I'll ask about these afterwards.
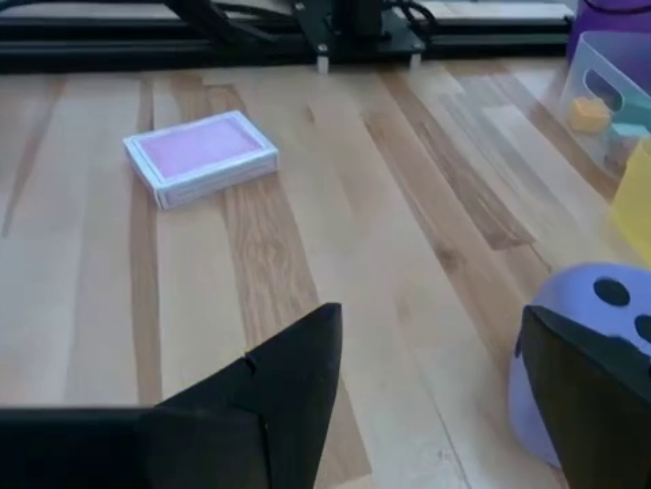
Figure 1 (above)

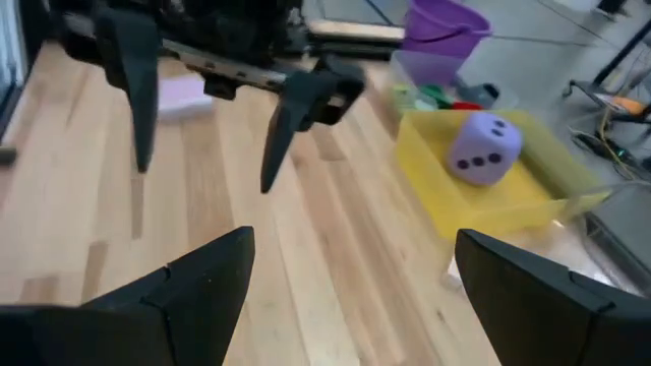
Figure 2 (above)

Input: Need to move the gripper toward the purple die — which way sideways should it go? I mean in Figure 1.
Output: right
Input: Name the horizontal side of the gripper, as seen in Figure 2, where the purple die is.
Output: right
